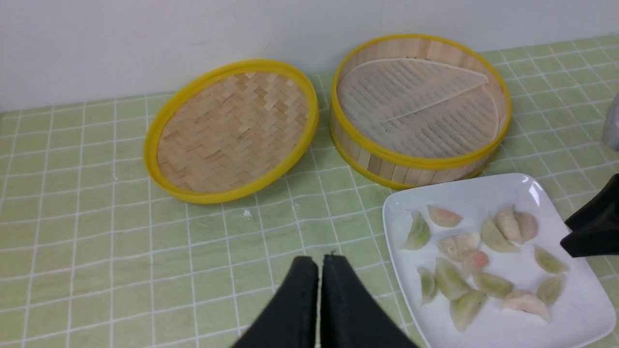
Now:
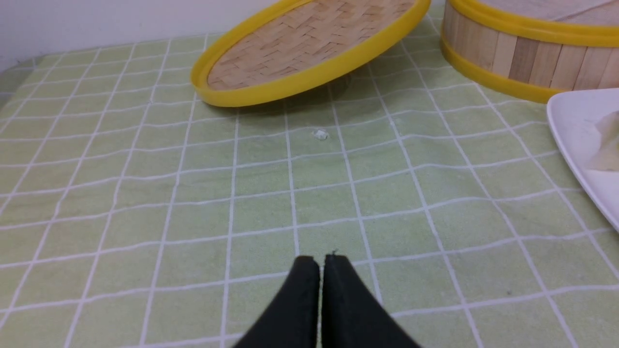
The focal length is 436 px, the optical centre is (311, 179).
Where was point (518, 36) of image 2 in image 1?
[371, 153]
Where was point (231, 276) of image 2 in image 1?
[199, 333]
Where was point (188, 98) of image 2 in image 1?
[144, 175]
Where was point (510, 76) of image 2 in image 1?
[368, 169]
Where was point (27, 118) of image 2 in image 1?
[15, 198]
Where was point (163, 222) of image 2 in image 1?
[149, 295]
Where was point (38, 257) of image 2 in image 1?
[71, 326]
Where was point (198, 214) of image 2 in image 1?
[171, 288]
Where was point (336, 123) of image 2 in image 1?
[257, 203]
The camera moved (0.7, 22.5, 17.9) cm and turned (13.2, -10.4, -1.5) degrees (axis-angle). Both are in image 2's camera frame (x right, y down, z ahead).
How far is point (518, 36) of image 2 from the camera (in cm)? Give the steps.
In image 1: (371, 153)
Lens distortion: small
Corrected for the turn = (371, 153) rotated by (-13.2, 10.4, 1.5) degrees = (456, 258)
Parallax in y = 258 - 36 = 222 px
Pixels from centre = 258 - 179 = 79 px
Depth = (focal length · move down - pixels from centre · move ahead) / parallax = (436 · 22.5 - 79 · 17.9) / 222 = (9810 - 1414.1) / 222 = 8395.9 / 222 = 37.8 cm
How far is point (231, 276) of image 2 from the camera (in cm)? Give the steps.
In image 1: (199, 333)
Lens distortion: small
Corrected for the turn = (199, 333) rotated by (-13.2, 10.4, 1.5) degrees = (267, 449)
Parallax in y = 449 - 276 = 173 px
Pixels from centre = 449 - 179 = 270 px
Depth = (focal length · move down - pixels from centre · move ahead) / parallax = (436 · 22.5 - 270 · 17.9) / 173 = (9810 - 4833) / 173 = 4977 / 173 = 28.8 cm
